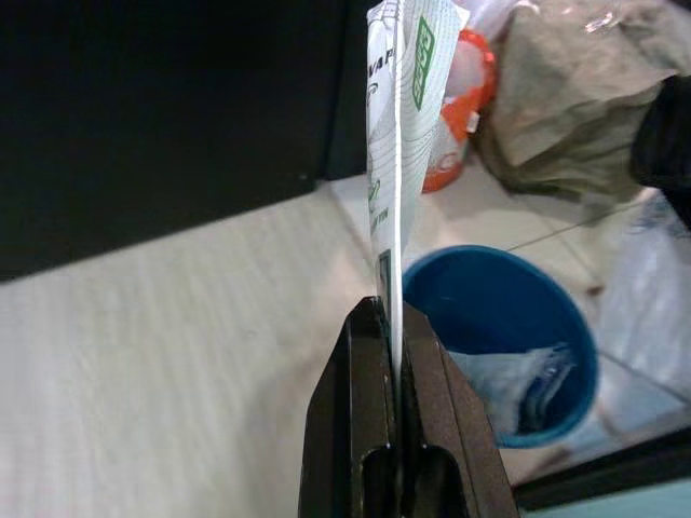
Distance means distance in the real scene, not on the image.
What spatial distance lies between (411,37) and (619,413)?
38.72 inches

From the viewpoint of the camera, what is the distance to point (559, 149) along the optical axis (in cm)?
105.0

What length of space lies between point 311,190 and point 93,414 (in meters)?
0.657

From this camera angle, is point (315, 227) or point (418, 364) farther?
point (315, 227)

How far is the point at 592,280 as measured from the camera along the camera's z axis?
105.9cm

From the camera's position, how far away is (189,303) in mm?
882

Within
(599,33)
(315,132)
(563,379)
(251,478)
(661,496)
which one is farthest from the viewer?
(599,33)

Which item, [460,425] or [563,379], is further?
[563,379]

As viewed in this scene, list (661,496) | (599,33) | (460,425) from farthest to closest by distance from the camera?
(599,33) → (661,496) → (460,425)

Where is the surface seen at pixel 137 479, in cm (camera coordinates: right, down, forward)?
(-32.7, 35.5, 68.9)

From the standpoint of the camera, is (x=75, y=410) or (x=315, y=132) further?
(x=315, y=132)

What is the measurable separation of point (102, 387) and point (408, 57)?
2.756ft

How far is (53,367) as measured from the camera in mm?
773

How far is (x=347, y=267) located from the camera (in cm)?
98.6

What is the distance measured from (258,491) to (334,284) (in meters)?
0.421

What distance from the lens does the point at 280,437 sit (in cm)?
75.6

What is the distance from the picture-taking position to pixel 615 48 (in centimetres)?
109.4

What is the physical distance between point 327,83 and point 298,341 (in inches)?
20.46

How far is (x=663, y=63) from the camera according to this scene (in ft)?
3.596

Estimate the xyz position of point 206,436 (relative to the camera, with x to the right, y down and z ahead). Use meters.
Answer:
(-0.235, 0.308, 0.740)

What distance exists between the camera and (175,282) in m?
0.906

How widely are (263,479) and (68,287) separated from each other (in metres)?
0.537

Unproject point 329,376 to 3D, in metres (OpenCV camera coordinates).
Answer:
(-0.003, 0.022, 0.079)
